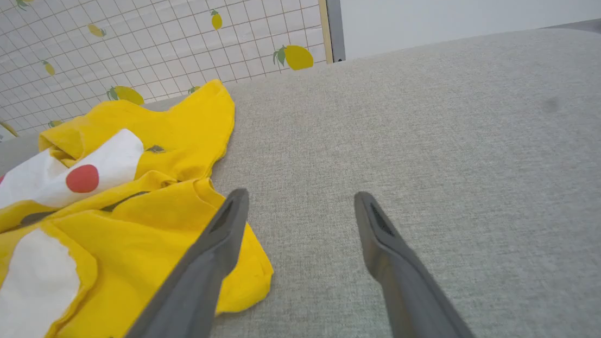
Can you see whether the point at [555, 151] or the point at [158, 272] is farther from the camera?

The point at [555, 151].

Need depth of the point at [478, 29] from the camera. Answer in cm. Roughly is fine. Spell it out.

Ninety-two centimetres.

distance from the point at [555, 151] to the point at [158, 272]? Answer in cm. Roughly is fine. Spell it out.

Twenty-four centimetres.

What's the distance to the point at [480, 332] from the camera position? Answer in cm. Roughly is fine. Spell it out.

Ten centimetres.

